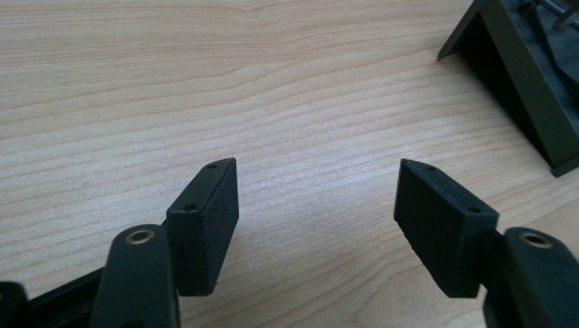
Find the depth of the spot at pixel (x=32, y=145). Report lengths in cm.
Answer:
12 centimetres.
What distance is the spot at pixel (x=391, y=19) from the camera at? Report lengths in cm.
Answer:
20 centimetres.
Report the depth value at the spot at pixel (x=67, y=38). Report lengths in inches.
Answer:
6 inches.
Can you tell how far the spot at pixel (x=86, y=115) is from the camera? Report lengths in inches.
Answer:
5 inches.
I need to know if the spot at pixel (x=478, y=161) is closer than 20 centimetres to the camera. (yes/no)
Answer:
Yes.
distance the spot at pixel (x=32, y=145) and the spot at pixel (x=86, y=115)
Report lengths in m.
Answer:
0.02 metres.
